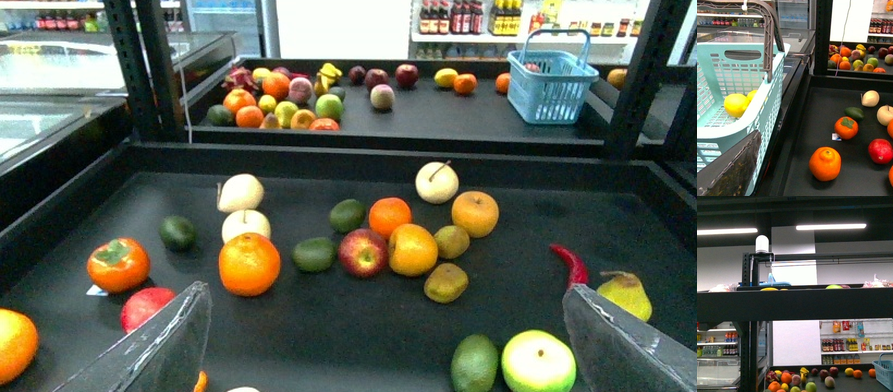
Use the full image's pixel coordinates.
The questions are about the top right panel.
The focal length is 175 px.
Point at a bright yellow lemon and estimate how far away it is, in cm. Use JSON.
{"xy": [736, 105], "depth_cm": 45.8}
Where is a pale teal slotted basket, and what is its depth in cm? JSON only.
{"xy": [701, 87], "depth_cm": 48.3}
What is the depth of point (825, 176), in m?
0.48
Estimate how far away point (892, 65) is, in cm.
131.9
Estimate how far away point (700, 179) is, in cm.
6.3
